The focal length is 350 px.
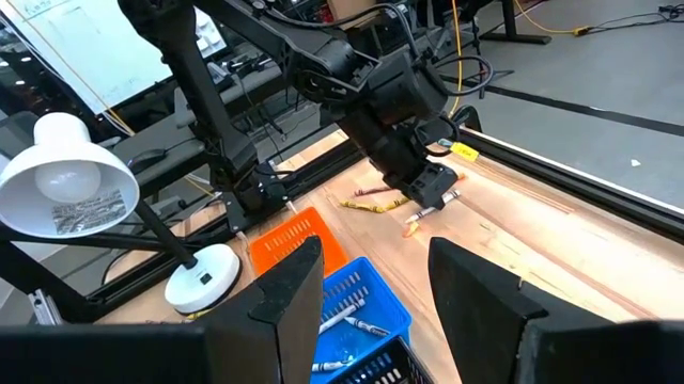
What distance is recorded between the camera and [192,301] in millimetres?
522

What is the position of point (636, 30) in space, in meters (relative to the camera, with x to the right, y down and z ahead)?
(1.974, -1.112, 2.357)

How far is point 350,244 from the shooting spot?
1.729 feet

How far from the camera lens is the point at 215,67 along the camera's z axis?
1108 millimetres

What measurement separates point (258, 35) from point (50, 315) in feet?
1.83

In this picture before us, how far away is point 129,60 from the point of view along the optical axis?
2.57 m

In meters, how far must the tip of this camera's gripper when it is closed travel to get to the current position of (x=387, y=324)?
0.32

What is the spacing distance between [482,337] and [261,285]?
47 millimetres

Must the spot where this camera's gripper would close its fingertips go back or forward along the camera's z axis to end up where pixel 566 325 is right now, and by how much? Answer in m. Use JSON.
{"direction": "back", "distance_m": 0.052}

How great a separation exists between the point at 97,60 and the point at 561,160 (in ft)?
10.03

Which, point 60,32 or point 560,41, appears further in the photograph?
point 560,41

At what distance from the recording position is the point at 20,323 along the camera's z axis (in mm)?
2389

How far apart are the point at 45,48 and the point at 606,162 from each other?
3.42 meters

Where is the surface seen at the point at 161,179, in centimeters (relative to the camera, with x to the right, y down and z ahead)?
(-52.2, -3.5, 96.3)

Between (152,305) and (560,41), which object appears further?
(560,41)

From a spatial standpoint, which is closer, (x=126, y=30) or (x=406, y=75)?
(x=406, y=75)

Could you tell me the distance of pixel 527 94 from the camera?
2256mm

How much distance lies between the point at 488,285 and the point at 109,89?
3195 millimetres

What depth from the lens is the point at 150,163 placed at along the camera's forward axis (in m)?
1.00

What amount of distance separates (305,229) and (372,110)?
0.766 feet

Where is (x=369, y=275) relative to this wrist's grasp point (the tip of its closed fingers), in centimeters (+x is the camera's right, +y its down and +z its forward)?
(1.4, 8.2, 30.6)

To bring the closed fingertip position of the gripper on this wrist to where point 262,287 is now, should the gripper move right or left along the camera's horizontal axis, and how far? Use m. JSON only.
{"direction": "left", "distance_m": 0.028}

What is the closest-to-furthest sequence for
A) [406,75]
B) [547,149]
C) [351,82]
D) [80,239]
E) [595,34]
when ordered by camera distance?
[406,75]
[351,82]
[80,239]
[547,149]
[595,34]

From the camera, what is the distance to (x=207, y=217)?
30.17 inches

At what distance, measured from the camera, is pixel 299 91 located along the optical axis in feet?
1.32

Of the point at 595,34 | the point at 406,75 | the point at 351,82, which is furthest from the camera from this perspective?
the point at 595,34

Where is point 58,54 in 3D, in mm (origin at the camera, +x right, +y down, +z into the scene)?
(-1993, -942, 2353)
